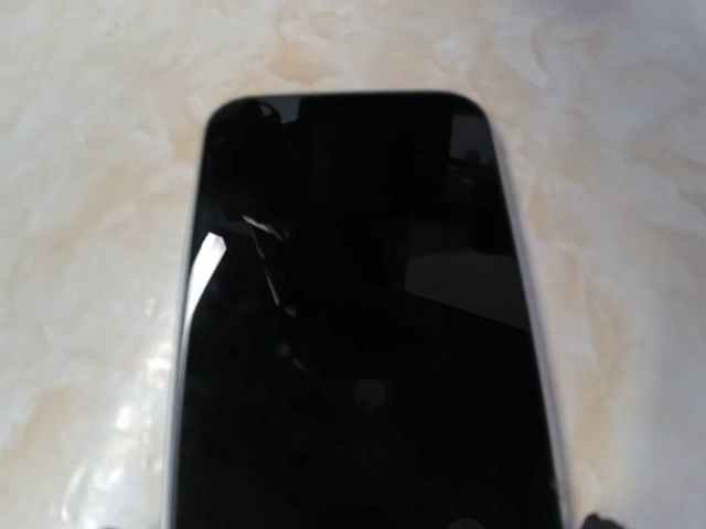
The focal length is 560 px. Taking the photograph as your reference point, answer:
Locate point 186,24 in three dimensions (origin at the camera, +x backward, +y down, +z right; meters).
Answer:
(-0.162, -0.074, -0.050)

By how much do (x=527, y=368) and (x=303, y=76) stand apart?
9.6 cm

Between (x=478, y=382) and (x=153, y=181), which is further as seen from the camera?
(x=153, y=181)

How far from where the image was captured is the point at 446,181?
12.9 cm

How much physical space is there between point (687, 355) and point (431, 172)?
7.2 cm

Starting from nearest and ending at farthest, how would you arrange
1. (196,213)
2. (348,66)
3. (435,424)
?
(435,424) → (196,213) → (348,66)

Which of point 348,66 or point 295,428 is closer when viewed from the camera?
point 295,428

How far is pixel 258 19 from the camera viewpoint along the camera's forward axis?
0.533 ft

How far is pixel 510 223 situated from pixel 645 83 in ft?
0.232

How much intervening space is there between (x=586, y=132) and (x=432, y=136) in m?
0.042

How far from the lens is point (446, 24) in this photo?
159mm

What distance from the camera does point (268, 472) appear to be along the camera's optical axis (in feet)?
0.331

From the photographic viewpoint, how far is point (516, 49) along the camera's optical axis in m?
0.155

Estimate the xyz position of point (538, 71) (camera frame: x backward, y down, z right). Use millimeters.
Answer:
(-150, -55, 54)

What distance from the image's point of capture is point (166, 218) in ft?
0.428

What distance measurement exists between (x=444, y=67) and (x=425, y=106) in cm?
2.0

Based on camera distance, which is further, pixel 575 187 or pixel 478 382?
pixel 575 187

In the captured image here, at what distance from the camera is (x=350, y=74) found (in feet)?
0.493

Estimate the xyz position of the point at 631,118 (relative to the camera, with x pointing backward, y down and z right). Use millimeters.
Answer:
(-143, -40, 78)

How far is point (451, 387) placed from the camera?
0.108 metres

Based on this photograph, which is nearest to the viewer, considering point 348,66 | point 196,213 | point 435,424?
point 435,424

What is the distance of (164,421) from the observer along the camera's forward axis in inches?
4.27

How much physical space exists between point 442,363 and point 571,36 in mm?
112
